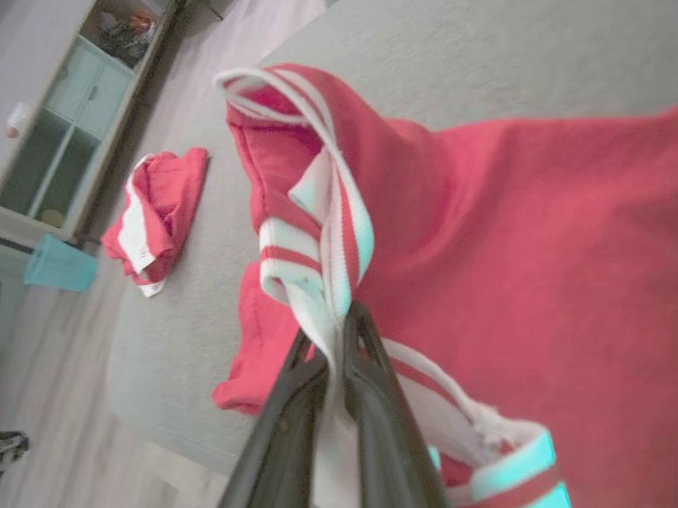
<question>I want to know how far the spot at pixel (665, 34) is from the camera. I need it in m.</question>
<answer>Approximately 0.162 meters.</answer>
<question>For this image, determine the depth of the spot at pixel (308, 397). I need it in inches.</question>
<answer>Roughly 3.0 inches.</answer>
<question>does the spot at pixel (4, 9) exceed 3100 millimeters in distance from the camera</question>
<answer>no</answer>
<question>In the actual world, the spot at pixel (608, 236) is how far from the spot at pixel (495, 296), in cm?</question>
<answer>It's about 4.1 centimeters.</answer>
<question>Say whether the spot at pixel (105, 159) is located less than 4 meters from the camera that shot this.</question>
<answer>yes</answer>
